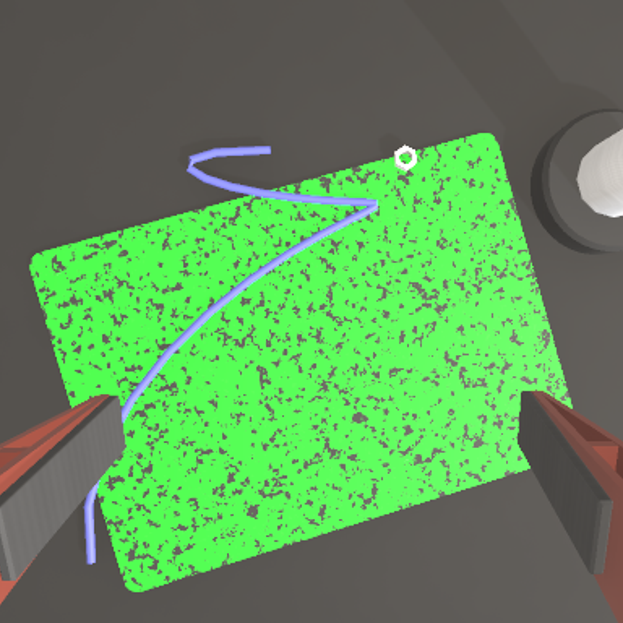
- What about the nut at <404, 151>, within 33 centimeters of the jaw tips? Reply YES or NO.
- YES
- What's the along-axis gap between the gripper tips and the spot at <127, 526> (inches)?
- The remaining forward travel before the fingers are even with the spot at <127, 526> is 6.7 inches.
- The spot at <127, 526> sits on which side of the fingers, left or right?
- To grasp the spot at <127, 526>, the jaws have to slide left.
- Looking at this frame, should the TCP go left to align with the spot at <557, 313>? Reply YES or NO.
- NO
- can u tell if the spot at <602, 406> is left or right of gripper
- The spot at <602, 406> lies to the gripper's right.
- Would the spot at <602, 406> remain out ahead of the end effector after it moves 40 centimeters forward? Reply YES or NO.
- NO
